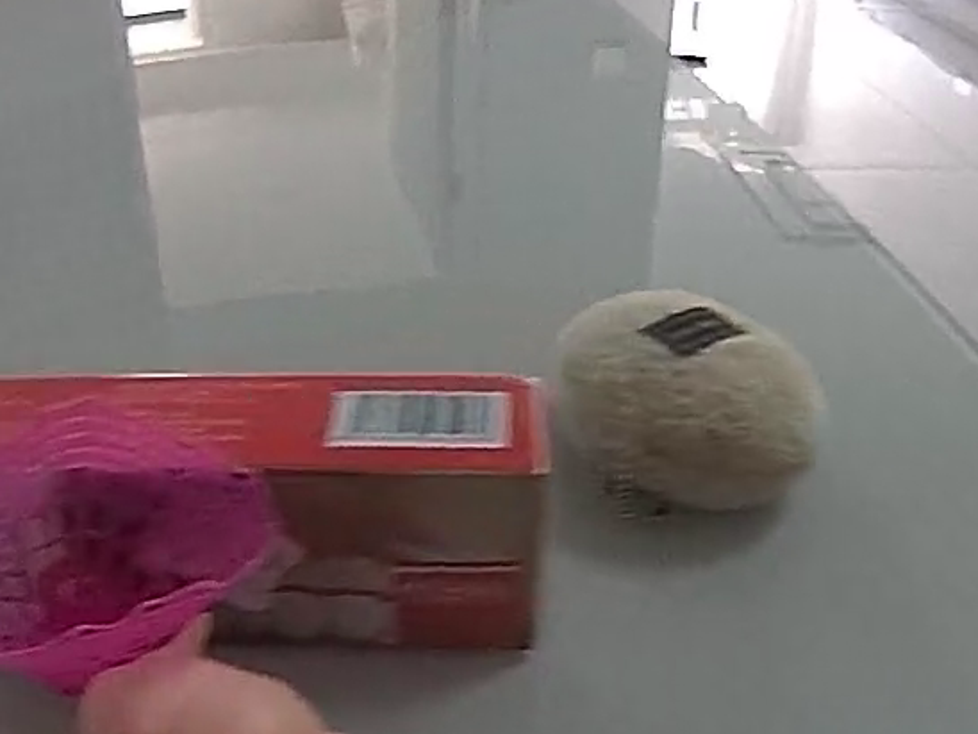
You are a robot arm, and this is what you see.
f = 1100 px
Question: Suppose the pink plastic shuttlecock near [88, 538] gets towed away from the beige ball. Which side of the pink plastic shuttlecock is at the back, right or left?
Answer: Right.

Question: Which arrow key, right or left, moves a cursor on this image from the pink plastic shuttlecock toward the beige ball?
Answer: Right.

